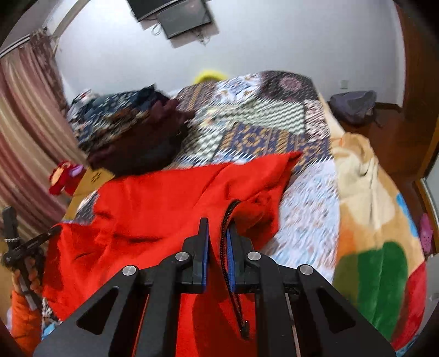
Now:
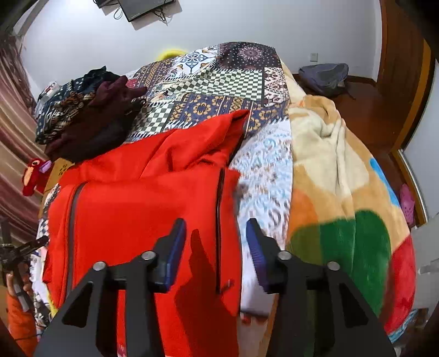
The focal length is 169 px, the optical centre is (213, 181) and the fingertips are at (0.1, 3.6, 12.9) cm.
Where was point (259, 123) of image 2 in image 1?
[304, 158]
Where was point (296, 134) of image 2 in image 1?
[339, 174]
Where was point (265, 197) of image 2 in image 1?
[319, 230]
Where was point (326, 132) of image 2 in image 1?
[362, 171]
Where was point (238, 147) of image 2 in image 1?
[288, 182]
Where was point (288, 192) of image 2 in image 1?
[337, 226]
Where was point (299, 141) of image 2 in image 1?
[342, 181]
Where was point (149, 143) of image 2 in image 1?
[205, 172]
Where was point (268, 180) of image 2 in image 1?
[320, 215]
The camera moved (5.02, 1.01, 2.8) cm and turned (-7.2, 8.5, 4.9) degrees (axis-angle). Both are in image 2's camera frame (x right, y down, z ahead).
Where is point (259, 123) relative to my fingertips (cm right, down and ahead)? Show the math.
In image 1: (304, 158)
Lens distortion: too large to triangulate
Depth: about 32.4 cm
Right of the camera: about 9.5 cm
Down from the camera: about -12.0 cm
From the fingertips = (right, down, depth) - fingertips = (9.5, -12.0, 32.4) - (0.1, 3.6, 12.9) = (9.4, -15.6, 19.5) cm
Between the fingers? no
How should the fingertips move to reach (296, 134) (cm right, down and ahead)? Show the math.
In image 1: (339, 174)
Lens distortion: too large to triangulate
Depth: about 21.1 cm
Right of the camera: about 11.6 cm
Down from the camera: about -6.6 cm
From the fingertips = (right, down, depth) - fingertips = (11.6, -6.6, 21.1) - (0.1, 3.6, 12.9) = (11.5, -10.2, 8.2) cm
Between the fingers? no
